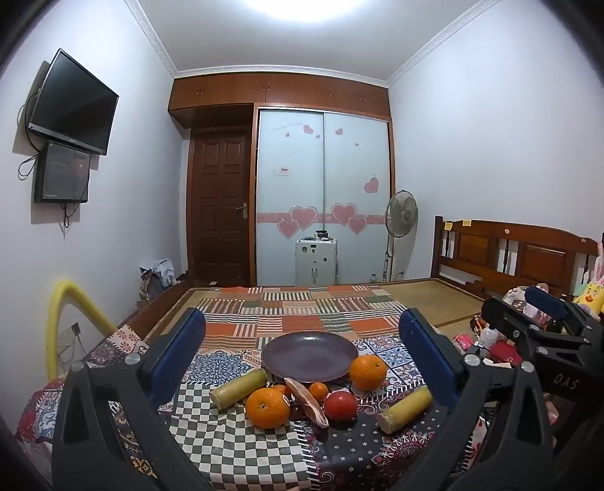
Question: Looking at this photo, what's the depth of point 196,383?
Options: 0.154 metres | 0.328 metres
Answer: 0.328 metres

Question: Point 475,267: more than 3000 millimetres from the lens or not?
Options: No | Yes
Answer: No

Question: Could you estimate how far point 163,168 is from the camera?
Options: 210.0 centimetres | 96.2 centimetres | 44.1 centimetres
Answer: 210.0 centimetres

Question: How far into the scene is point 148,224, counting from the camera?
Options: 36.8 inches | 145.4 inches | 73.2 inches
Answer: 73.2 inches

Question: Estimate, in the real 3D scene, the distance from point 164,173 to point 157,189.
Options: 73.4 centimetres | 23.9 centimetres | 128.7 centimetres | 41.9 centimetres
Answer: 23.9 centimetres

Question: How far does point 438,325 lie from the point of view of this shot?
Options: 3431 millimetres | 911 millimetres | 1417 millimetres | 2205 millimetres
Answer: 911 millimetres

